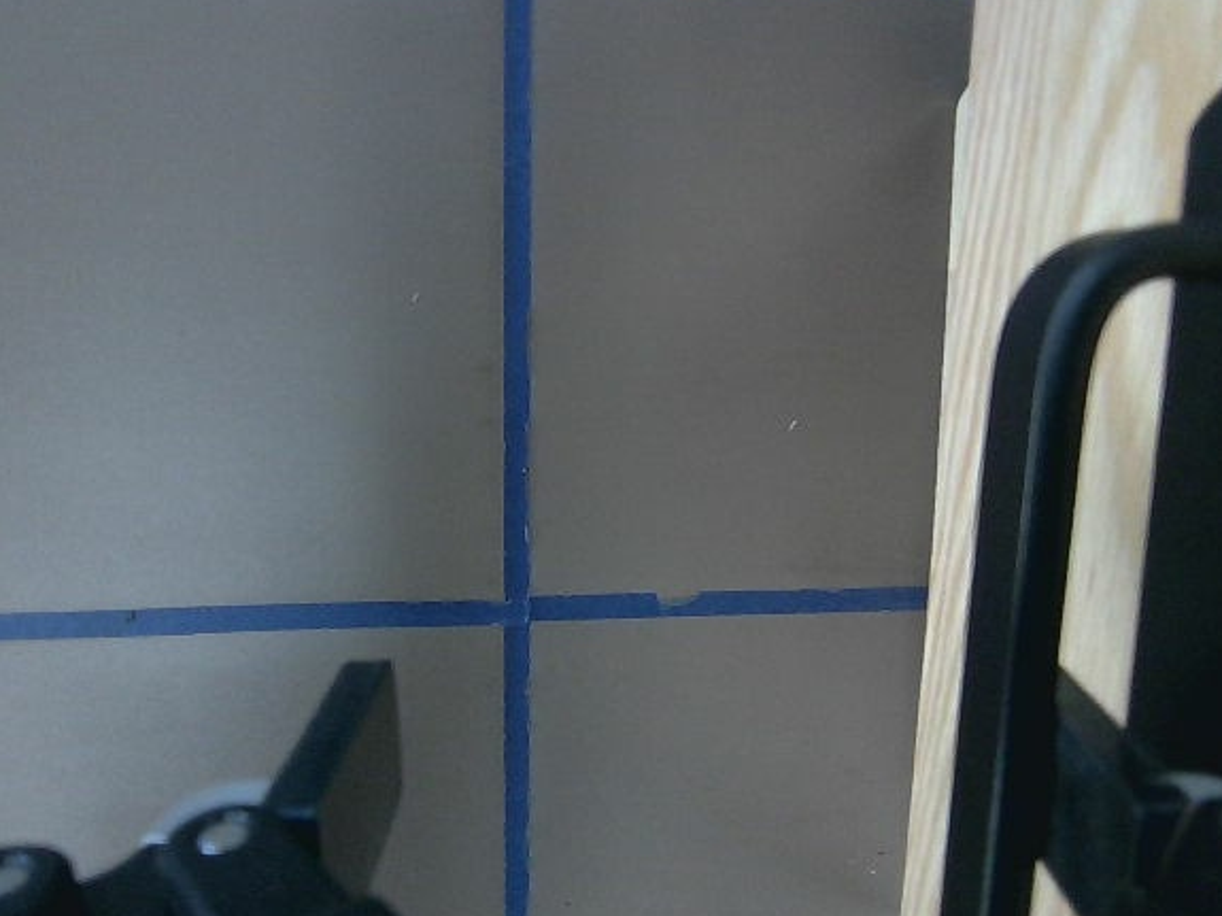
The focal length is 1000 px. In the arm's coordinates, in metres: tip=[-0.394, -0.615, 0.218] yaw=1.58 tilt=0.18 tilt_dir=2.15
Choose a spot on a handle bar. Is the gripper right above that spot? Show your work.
Handle bar: at (1021, 577)
Going straight down, the gripper lands at: (578, 486)
Offset right in the picture ≈ 0.031 m
Offset up in the picture ≈ 0.027 m (measured parallel to the ground, though from here the point appears below the landing spot)
Picture right, in the arm's axes = (cos(yaw), sin(yaw)) = (cos(1.58), sin(1.58)) = (-0.009, 1.000)
Picture up, in the arm's axes = (-sin(yaw), cos(yaw)) = (-1.000, -0.009)
Move = offset right * picture right + offset up * picture up = 0.031 * (-0.009, 1.000) + 0.027 * (-1.000, -0.009) = (-0.027, 0.031) m
New position = tip + move = (-0.394, -0.615) + (-0.027, 0.031) = (-0.421, -0.584) m
Distance to move = sqrt((-0.027)^2 + 0.031^2) = 0.041 m
Lined up (within 0.02 m)? 0.041 >= 0.02, so no
